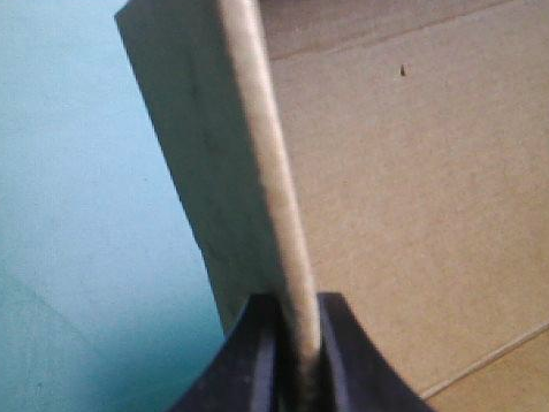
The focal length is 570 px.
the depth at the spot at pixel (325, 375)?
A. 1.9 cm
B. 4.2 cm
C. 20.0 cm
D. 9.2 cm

D

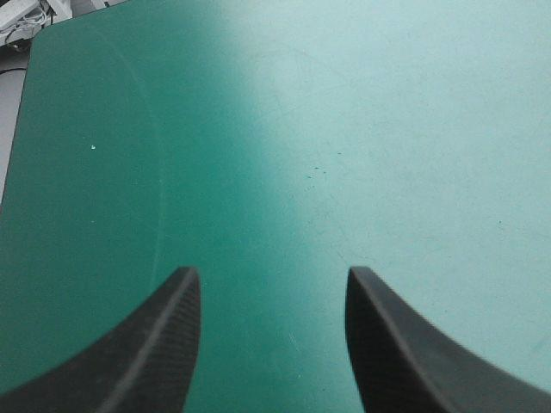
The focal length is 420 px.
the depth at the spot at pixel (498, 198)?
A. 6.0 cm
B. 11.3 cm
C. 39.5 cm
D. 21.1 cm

C

